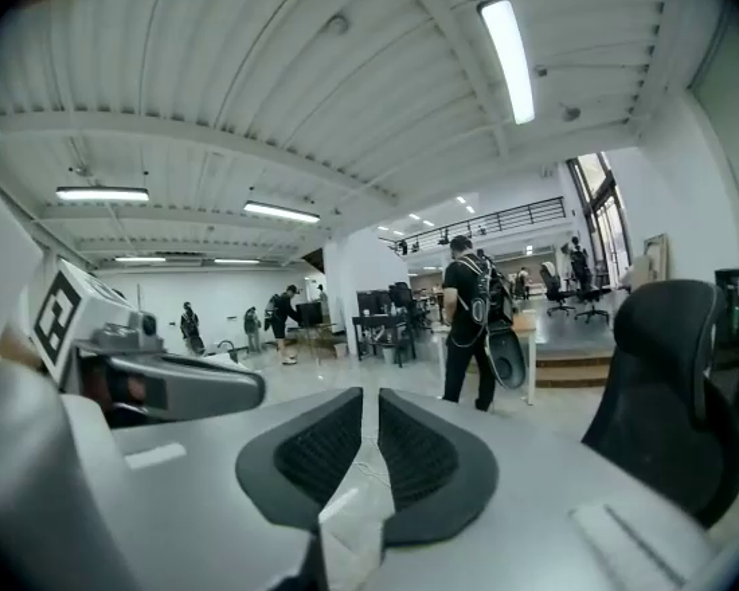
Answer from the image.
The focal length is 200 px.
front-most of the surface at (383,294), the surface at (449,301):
The surface at (449,301)
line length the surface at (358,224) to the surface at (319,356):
2.93 m
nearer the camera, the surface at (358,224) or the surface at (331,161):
The surface at (331,161)
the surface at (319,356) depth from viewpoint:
4.30 m
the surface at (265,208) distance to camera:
2.41 m
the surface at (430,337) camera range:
3.67 m
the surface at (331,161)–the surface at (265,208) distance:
1.07 m
